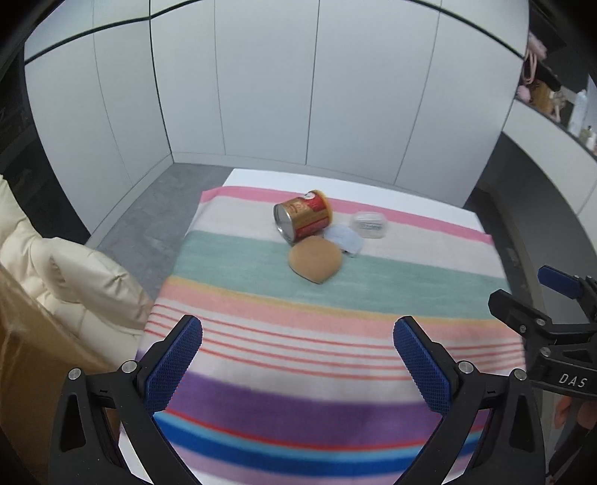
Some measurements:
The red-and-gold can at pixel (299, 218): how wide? 5.3 centimeters
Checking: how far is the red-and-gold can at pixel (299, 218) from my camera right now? 27.8 centimeters
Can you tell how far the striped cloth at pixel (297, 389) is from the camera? 19.9 centimeters
